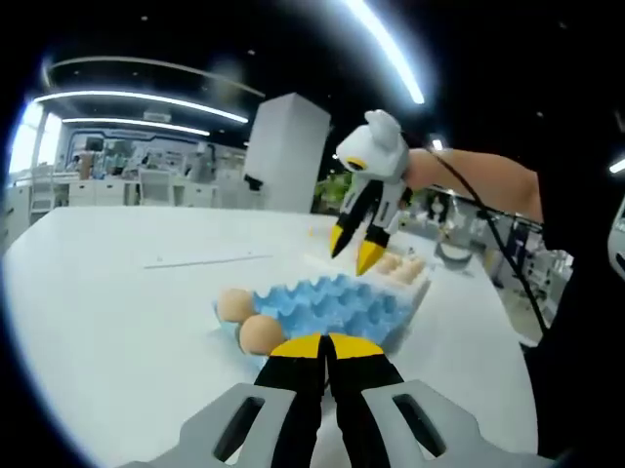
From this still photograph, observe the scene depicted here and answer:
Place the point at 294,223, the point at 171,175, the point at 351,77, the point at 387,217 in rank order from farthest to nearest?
the point at 351,77 → the point at 171,175 → the point at 294,223 → the point at 387,217

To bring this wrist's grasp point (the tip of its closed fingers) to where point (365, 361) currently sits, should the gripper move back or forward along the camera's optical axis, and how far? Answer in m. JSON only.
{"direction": "back", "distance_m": 0.049}

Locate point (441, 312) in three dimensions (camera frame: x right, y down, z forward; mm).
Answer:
(238, 149, 341)

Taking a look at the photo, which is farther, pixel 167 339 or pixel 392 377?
pixel 167 339

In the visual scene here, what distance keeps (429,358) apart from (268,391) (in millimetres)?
242

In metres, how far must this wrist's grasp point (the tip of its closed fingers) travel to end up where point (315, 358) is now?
0.046

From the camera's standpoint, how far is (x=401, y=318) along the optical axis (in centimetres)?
24.8

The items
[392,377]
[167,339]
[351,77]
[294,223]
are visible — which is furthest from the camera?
[351,77]

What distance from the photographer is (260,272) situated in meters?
0.372

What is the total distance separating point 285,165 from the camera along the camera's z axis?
125.71 inches

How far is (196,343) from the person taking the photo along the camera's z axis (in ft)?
0.529

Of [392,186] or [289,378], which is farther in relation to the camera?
[392,186]

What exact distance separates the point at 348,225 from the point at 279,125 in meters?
3.400

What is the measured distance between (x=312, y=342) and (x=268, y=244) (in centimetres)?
48.2

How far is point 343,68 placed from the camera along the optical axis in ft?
7.640

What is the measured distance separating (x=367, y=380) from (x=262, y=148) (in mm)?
3744

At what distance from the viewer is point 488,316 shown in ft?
1.090

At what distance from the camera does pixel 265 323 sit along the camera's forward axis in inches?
6.27

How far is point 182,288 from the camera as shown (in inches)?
9.65

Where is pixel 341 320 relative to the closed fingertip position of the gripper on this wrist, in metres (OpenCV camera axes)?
(0.024, 0.039, 0.086)

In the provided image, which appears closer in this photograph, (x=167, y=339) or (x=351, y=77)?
(x=167, y=339)

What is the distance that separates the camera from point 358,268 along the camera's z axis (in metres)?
0.264

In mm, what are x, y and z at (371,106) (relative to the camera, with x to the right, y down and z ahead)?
(955, -2474, 3287)

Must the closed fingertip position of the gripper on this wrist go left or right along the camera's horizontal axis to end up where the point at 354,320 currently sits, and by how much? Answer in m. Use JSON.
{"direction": "right", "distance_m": 0.042}

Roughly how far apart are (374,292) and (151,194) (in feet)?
7.127

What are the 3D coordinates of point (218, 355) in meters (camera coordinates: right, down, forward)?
(-0.099, 0.114, 0.158)

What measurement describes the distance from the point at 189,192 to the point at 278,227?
1.946 m
